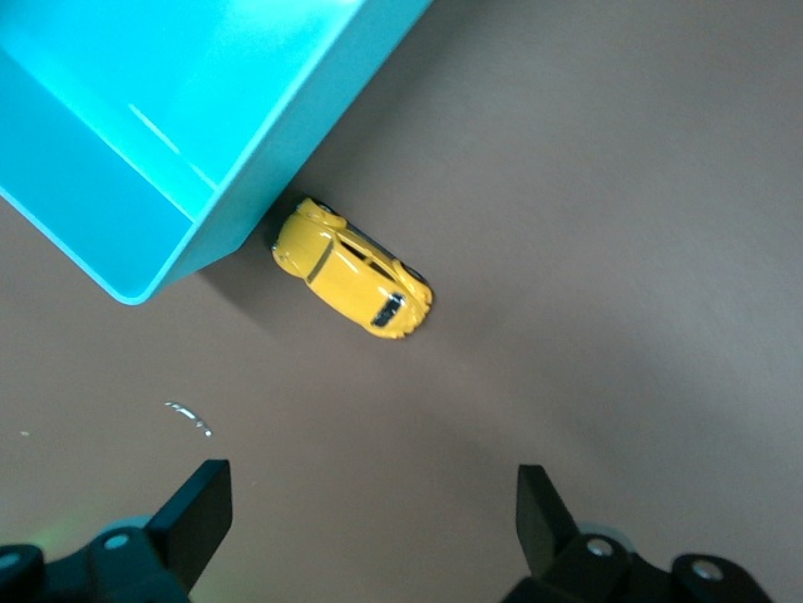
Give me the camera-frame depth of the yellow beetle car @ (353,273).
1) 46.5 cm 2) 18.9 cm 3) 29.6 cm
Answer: 3
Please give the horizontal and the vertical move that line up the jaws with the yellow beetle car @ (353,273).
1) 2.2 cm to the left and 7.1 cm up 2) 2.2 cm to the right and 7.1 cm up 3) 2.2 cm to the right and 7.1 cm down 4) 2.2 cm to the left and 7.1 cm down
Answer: 1
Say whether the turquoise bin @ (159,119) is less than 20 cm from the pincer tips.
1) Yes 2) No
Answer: 2
